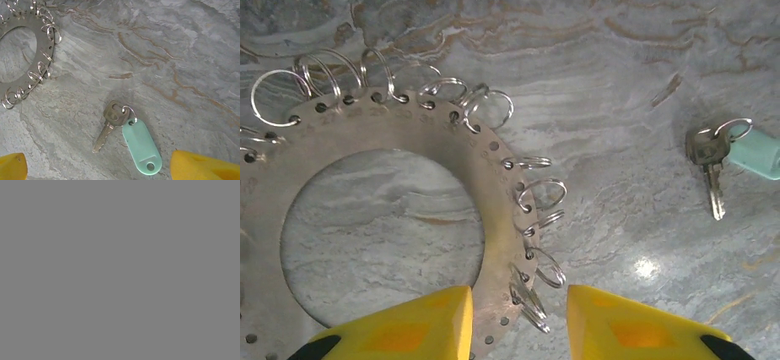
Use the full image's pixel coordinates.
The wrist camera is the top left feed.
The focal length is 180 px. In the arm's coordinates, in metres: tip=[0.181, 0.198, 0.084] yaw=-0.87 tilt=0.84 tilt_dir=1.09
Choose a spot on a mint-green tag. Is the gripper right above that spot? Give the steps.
Mint-green tag: at (140, 148)
Where the gripper would land: (129, 156)
Error right in the picture: about 0.011 m
Error up in the picture: about 0.007 m
Picture right, in the arm's axes = (cos(yaw), sin(yaw)) = (cos(-0.87), sin(-0.87)) = (0.645, -0.764)
Picture up, in the arm's axes = (-sin(yaw), cos(yaw)) = (0.764, 0.645)
Move = error right * picture right + error up * picture up = 0.011 * (0.645, -0.764) + 0.007 * (0.764, 0.645) = (0.012, -0.004) m
Target = tip + move = (0.181, 0.198) + (0.012, -0.004) = (0.193, 0.194) m
Length of the move = sqrt(0.012^2 + (-0.004)^2) = 0.013 m
Lined up (within 0.02 m)? 0.013 < 0.02, so yes
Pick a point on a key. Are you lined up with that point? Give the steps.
Key: at (107, 125)
Where the gripper would land: (129, 156)
Error right in the picture: about -0.019 m
Error up in the picture: about 0.029 m
Picture right, in the arm's axes = (cos(yaw), sin(yaw)) = (cos(-0.87), sin(-0.87)) = (0.645, -0.764)
Picture up, in the arm's axes = (-sin(yaw), cos(yaw)) = (0.764, 0.645)
Move = error right * picture right + error up * picture up = -0.019 * (0.645, -0.764) + 0.029 * (0.764, 0.645) = (0.010, 0.033) m
Target = tip + move = (0.181, 0.198) + (0.010, 0.033) = (0.191, 0.231) m
Length of the move = sqrt(0.010^2 + 0.033^2) = 0.034 m
Lined up (within 0.02 m)? 0.034 >= 0.02, so no
